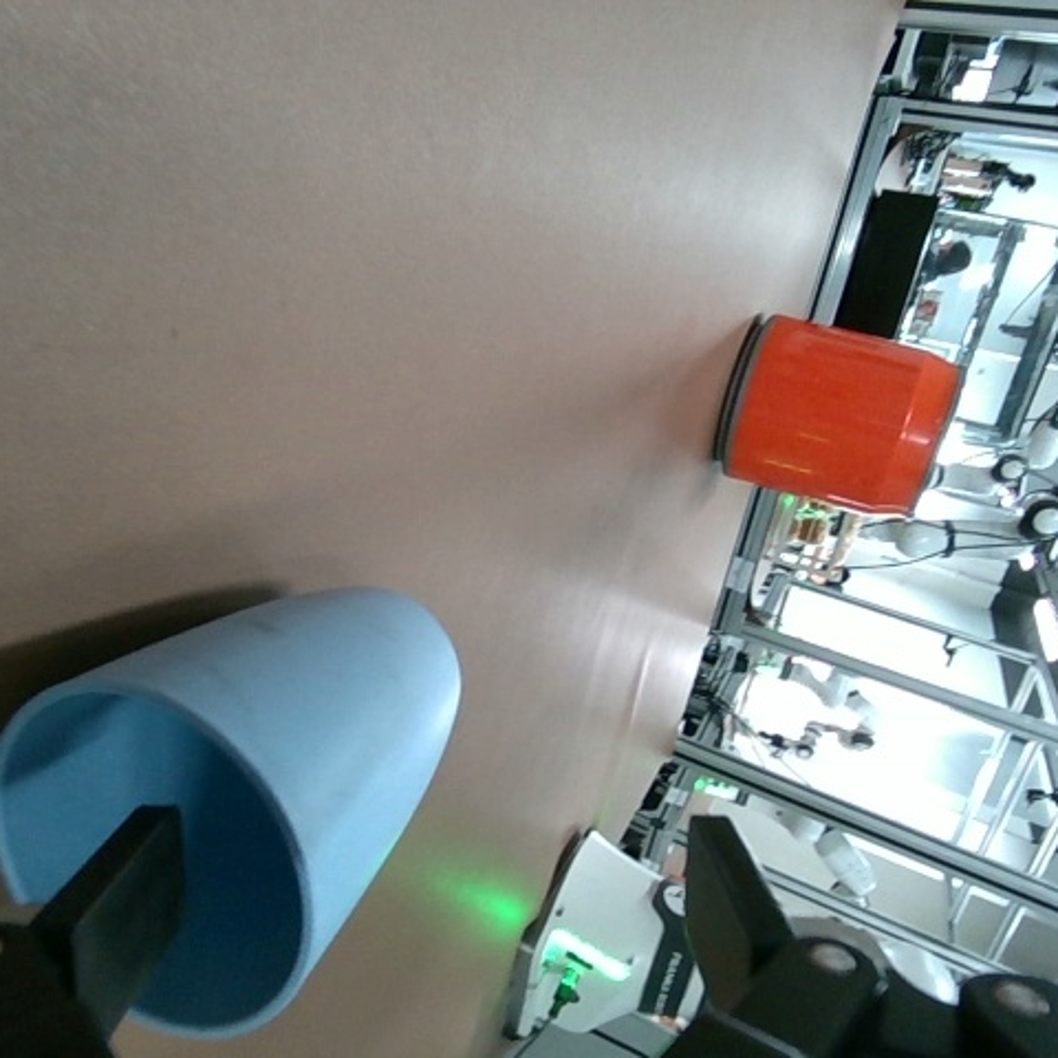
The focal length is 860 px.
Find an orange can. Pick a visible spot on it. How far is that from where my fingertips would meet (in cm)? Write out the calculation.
Where the fingertips would meet: pixel (436, 861), depth ≈ 16.4 cm
Orange can: pixel (838, 413), depth ≈ 79.8 cm
Forward = object depth - fingertip depth = 79.8 - 16.4 = 63.4 cm
Right of the fingertips ≈ 33.7 cm
Down from the fingertips ≈ -18.0 cm
Distance = √(forward² + right² + down²) = √(63.4² + 33.7² + (-18.0)²) = 74.0 cm
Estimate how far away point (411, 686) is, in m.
0.217
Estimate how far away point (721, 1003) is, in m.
0.124
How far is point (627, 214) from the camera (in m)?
0.430
